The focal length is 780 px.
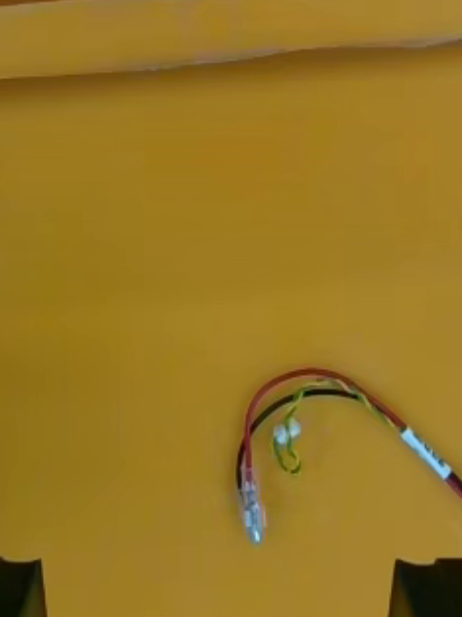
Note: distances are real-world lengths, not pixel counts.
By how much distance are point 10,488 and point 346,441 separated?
0.399 ft

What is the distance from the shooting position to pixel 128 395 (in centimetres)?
27.2

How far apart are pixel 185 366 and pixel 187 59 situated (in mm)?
128

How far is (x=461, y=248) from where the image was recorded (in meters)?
0.25

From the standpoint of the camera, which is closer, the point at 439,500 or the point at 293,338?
the point at 293,338

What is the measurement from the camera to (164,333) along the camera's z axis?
26.1 centimetres

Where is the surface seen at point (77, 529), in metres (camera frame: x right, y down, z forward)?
(-0.056, 0.080, 0.297)

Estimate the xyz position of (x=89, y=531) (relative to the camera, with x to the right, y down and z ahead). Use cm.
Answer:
(-5.2, 8.1, 29.7)

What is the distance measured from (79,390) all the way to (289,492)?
0.08 metres

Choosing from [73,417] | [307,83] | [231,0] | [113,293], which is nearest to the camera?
[231,0]

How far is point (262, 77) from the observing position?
224mm

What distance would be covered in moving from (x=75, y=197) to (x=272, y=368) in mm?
87

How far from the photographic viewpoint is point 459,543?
0.30 metres

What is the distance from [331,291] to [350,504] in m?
0.08

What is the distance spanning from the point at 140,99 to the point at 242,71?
0.104ft

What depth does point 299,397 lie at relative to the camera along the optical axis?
0.889 ft

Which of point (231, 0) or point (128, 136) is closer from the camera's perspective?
point (231, 0)

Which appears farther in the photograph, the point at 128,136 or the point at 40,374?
the point at 40,374

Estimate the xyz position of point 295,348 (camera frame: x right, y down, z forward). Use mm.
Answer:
(22, 13, 263)

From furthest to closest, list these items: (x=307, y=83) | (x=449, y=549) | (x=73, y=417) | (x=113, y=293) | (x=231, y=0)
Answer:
(x=449, y=549) > (x=73, y=417) > (x=113, y=293) > (x=307, y=83) > (x=231, y=0)

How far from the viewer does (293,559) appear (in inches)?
11.86

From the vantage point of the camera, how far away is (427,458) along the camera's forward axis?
0.917 ft

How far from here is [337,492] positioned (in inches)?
11.35
